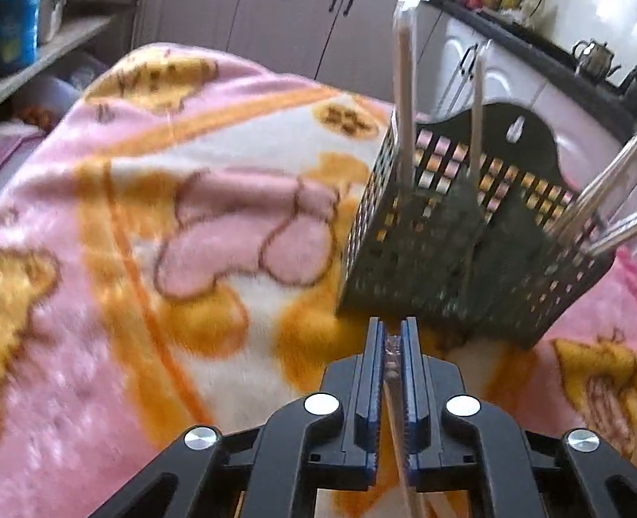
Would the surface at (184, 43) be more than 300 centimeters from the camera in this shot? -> No.
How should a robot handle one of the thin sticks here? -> It should grip the stick gently but firmly and keep it aligned while moving, so that it doesn't slip or snap.
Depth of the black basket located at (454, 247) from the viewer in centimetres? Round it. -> 22 centimeters.
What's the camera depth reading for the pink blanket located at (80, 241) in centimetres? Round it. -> 25 centimeters.
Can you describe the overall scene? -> A two-fingered black gripper is working over a soft pink, orange and white blanket with cartoon-like shapes. Ahead of it is a dark perforated basket with thin sticks in and around it. Pale cupboards and a dark countertop are in the background.
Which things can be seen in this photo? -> A gripper, a dark perforated basket, several thin sticks, a colourful blanket, cupboards, a dark countertop and a kettle-like metal pot are in view.
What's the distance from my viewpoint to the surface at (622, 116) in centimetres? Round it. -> 51 centimeters.
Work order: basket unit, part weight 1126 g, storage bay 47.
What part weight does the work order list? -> 1126 g
